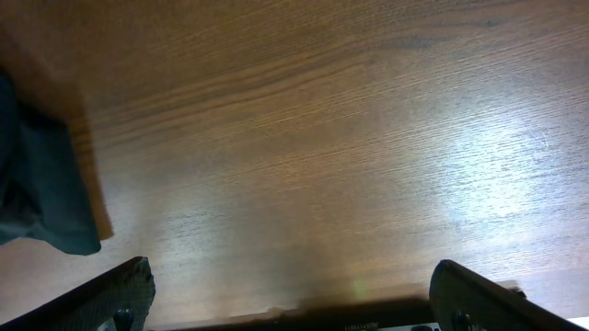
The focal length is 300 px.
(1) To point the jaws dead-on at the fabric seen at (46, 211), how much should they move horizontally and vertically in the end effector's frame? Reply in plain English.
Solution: To line the gripper up with the fabric seen at (46, 211) in its own frame, it should move 11.2 inches to the left and 4.7 inches down.
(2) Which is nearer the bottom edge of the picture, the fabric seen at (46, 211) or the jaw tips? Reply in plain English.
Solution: The jaw tips are nearer the bottom of the picture than the fabric seen at (46, 211).
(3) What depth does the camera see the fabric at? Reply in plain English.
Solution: The depth of the fabric is 13.4 inches.
